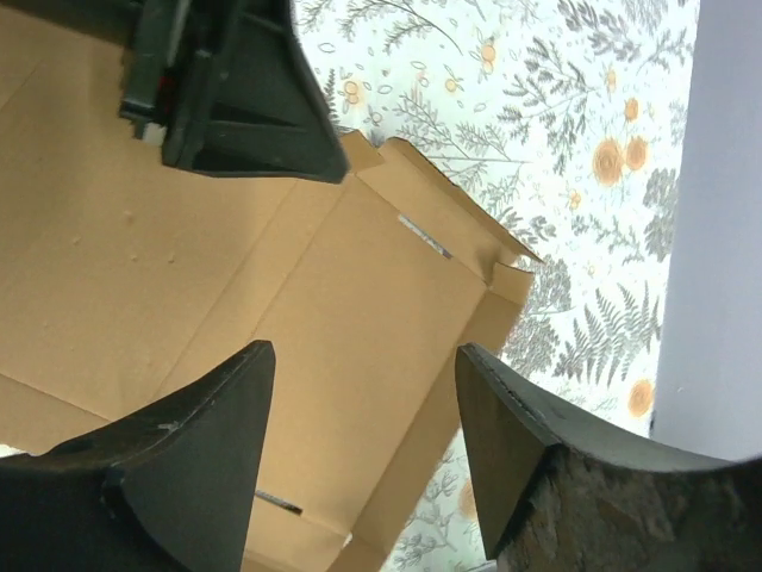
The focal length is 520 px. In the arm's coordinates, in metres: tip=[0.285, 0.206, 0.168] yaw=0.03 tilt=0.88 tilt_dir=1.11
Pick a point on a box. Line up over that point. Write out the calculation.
Box: pixel (76, 271)
Going straight down, the gripper lands at: (222, 292)
Error right in the image ≈ -0.073 m
Error up in the image ≈ 0.016 m
Image right, in the arm's axes = (cos(yaw), sin(yaw)) = (cos(0.03), sin(0.03)) = (1.000, 0.030)
Image up, in the arm's axes = (-sin(yaw), cos(yaw)) = (-0.030, 1.000)
Move = error right × image right + error up × image up = -0.073 × (1.000, 0.030) + 0.016 × (-0.030, 1.000) = (-0.073, 0.014) m
Goal = tip + move = (0.285, 0.206) + (-0.073, 0.014) = (0.212, 0.220) m
Distance to move = √((-0.073)² + 0.014²) = 0.074 m
Lined up to begin with (within 0.02 m)? 0.074 ≥ 0.02, so no
